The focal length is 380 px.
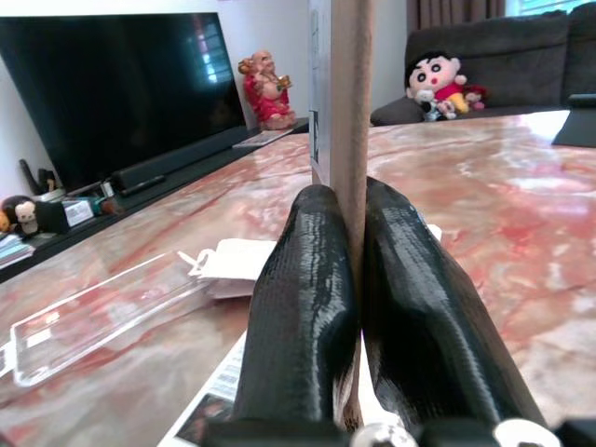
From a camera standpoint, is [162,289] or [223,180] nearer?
[162,289]

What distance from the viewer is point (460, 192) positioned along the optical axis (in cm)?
52.3

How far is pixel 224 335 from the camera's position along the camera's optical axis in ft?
1.089

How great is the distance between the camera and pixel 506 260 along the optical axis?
0.360 metres

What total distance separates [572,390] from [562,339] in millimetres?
47

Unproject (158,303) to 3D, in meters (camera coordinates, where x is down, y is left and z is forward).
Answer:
(0.088, 0.153, 0.408)

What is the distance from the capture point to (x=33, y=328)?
16.20 inches

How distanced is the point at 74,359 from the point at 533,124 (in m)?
0.877

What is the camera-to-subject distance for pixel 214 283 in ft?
1.205

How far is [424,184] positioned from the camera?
57.5 centimetres

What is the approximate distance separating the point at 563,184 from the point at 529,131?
0.989ft

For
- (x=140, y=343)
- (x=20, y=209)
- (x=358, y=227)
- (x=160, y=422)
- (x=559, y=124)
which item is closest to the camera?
(x=358, y=227)

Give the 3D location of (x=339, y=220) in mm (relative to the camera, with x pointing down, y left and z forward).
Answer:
(0, -8, 73)

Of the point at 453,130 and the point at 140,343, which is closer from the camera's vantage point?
the point at 140,343

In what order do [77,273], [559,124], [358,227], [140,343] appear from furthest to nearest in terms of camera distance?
[559,124] → [77,273] → [140,343] → [358,227]

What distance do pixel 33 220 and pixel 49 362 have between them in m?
0.959

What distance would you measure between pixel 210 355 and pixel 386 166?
520mm

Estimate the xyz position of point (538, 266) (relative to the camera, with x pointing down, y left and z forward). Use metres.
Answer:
(0.041, -0.216, 0.342)

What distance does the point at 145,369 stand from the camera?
0.313 m

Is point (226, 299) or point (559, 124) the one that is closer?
point (226, 299)

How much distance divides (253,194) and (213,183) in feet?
0.694

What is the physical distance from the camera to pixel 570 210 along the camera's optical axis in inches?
16.57

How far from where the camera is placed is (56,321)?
41.5cm
